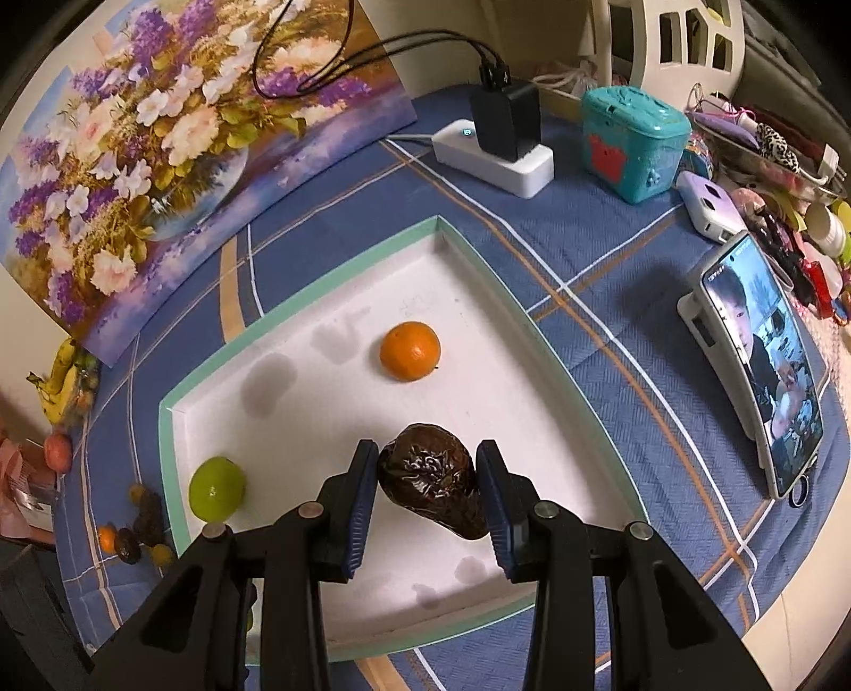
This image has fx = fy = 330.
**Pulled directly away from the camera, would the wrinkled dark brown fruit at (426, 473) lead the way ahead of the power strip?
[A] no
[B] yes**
[A]

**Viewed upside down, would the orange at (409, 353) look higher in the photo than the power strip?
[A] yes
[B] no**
[A]

